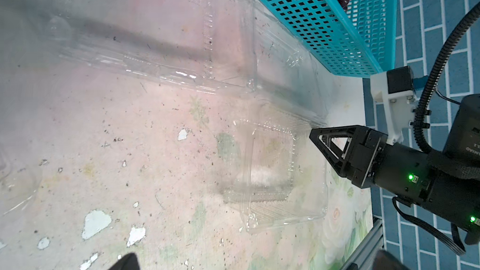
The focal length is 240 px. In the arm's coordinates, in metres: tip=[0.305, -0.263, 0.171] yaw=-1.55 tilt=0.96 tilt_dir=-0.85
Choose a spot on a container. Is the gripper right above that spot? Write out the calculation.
Container: pixel (151, 5)
Spot straight below the gripper: (119, 196)
Offset right in the image ~ 0.018 m
Offset up in the image ~ 0.164 m
Image right, in the arm's axes = (cos(yaw), sin(yaw)) = (cos(-1.55), sin(-1.55)) = (0.021, -1.000)
Image up, in the arm's axes = (-sin(yaw), cos(yaw)) = (1.000, 0.021)
Move = offset right * image right + offset up * image up = 0.018 * (0.021, -1.000) + 0.164 * (1.000, 0.021) = (0.164, -0.015) m
Goal = tip + move = (0.305, -0.263) + (0.164, -0.015) = (0.469, -0.278) m
Distance to move = sqrt(0.164**2 + (-0.015)**2) = 0.165 m
Lined up (within 0.02 m)? 0.165 >= 0.02, so no
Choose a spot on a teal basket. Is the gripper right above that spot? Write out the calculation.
Teal basket: pixel (349, 39)
Spot straight below the gripper: (119, 196)
Offset right in the image ~ 0.257 m
Offset up in the image ~ 0.178 m
Image right, in the arm's axes = (cos(yaw), sin(yaw)) = (cos(-1.55), sin(-1.55)) = (0.021, -1.000)
Image up, in the arm's axes = (-sin(yaw), cos(yaw)) = (1.000, 0.021)
Move = offset right * image right + offset up * image up = 0.257 * (0.021, -1.000) + 0.178 * (1.000, 0.021) = (0.183, -0.253) m
Goal = tip + move = (0.305, -0.263) + (0.183, -0.253) = (0.488, -0.516) m
Distance to move = sqrt(0.183**2 + (-0.253)**2) = 0.312 m
Lined up (within 0.02 m)? 0.312 >= 0.02, so no
